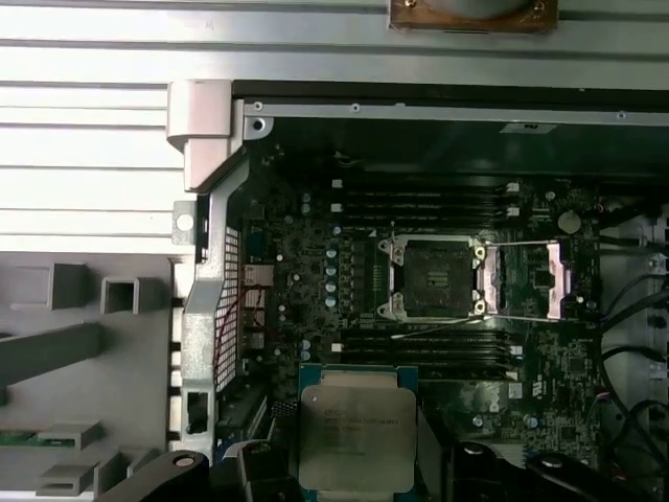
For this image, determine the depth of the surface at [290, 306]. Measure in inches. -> 13.9 in
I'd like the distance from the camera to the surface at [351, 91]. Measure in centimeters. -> 21.0 cm
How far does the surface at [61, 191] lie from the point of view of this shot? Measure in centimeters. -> 37.9 cm
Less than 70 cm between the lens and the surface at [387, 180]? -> yep
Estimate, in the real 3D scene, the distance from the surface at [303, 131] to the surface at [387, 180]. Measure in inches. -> 5.2 in
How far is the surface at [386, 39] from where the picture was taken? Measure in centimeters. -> 38.8 cm
